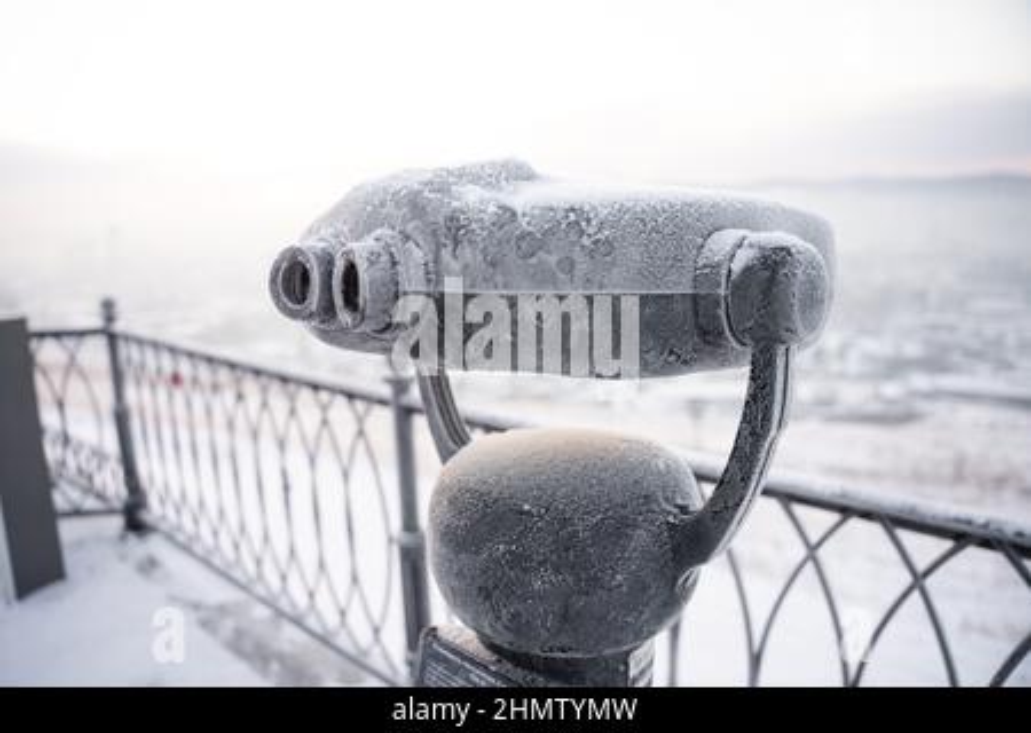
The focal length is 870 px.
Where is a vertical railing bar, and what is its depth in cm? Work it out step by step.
Pixel: (408, 521)
Edges: (397, 374), (413, 667)
Size in the image = √((413 - 397)² + (667 - 374)²) = 293 px
Actual size ≈ 100.3 cm
Depth = focal length × actual size / size in the image = 870 × 100.3 / 293 = 297.8 cm
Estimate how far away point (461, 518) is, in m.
1.71
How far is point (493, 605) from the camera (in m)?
1.67
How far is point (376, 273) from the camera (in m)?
1.43
